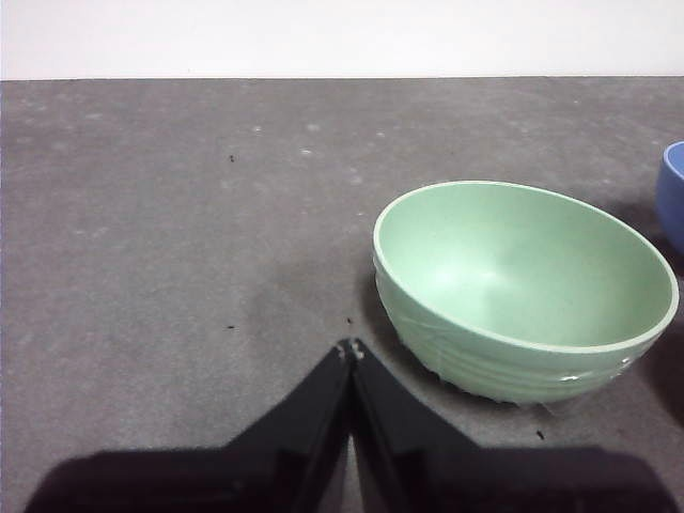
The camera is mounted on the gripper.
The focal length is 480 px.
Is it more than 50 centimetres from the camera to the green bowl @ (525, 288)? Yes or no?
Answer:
no
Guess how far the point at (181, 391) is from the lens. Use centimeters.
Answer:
26.0 centimetres, roughly.
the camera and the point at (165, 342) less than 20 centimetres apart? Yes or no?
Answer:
no
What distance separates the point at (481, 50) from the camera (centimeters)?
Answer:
79.6 centimetres or so.
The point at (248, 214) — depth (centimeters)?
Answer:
About 41.3 centimetres from the camera.
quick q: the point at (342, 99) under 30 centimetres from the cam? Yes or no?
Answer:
no
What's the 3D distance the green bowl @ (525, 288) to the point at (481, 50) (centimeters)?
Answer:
Straight line: 60.4 centimetres.
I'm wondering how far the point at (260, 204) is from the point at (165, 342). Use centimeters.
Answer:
About 17.3 centimetres apart.
